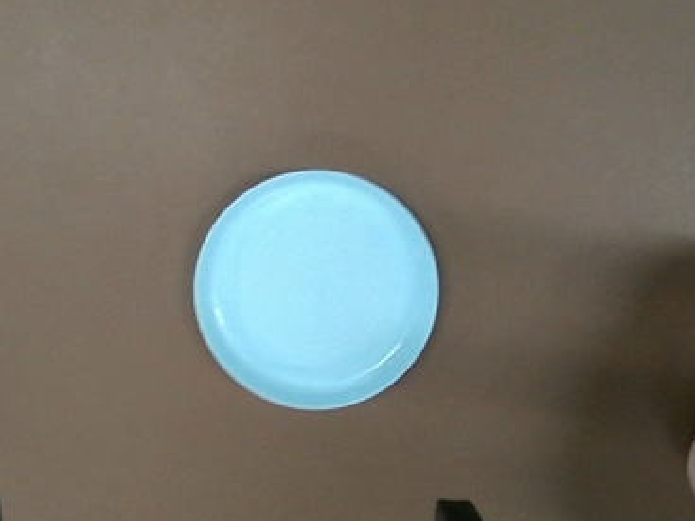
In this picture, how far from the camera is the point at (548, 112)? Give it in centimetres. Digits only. 57.0
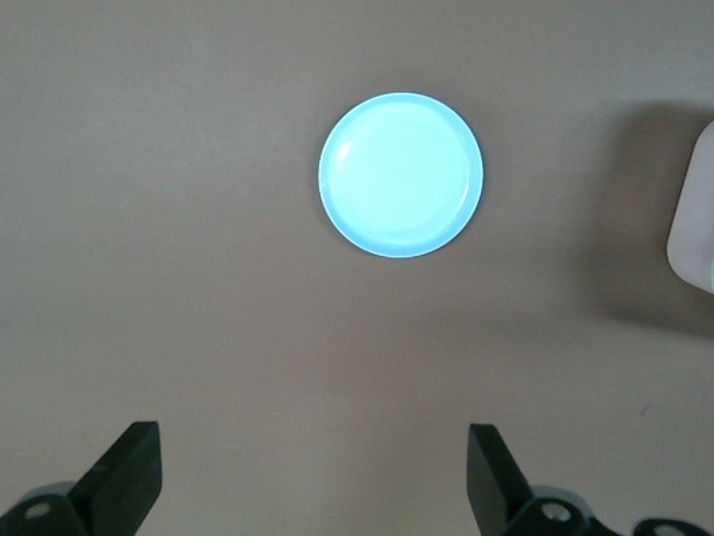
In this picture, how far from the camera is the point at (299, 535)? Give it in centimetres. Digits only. 69.4
